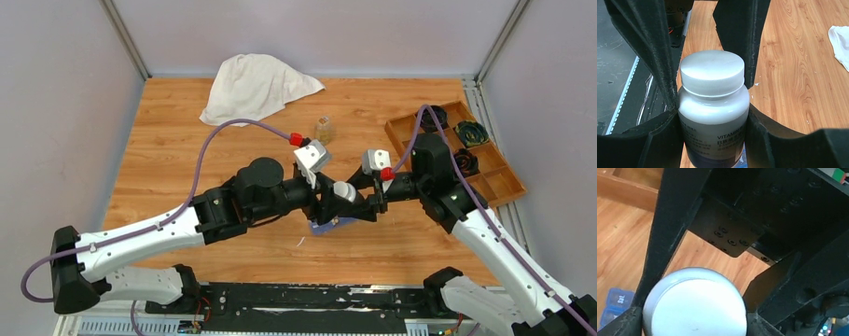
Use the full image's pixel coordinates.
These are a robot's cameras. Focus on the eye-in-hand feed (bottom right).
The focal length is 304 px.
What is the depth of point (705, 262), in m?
0.50
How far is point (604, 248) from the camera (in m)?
0.46
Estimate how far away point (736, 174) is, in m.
0.14
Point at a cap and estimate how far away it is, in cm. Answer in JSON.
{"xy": [694, 319], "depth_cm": 12.3}
